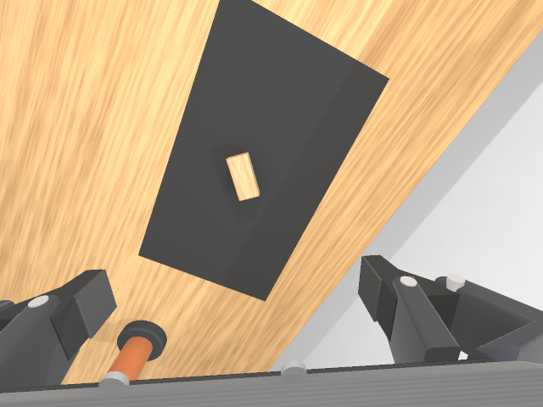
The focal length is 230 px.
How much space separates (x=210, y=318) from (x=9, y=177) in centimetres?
40.9

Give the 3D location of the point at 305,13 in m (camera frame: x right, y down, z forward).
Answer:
(0.045, -0.247, 0.303)

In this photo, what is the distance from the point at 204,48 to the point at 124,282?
0.42 metres

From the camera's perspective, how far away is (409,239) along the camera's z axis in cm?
68.1

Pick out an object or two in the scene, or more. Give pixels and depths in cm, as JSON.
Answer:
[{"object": "block", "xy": [243, 176], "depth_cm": 34.6}]

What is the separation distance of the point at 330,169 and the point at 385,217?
131 millimetres

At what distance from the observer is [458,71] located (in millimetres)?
327

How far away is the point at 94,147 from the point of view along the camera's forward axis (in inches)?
13.95

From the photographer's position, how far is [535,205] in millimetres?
446

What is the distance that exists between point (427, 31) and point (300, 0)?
17.4 cm

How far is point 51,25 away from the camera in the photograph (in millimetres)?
304

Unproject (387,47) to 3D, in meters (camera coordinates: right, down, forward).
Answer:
(0.157, -0.211, 0.317)

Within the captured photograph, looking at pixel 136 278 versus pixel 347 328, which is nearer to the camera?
pixel 136 278

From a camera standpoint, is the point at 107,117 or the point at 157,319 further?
the point at 157,319

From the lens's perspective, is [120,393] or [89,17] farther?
[89,17]

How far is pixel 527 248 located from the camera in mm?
426

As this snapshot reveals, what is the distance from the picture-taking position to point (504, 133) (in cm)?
57.7

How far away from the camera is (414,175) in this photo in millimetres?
375
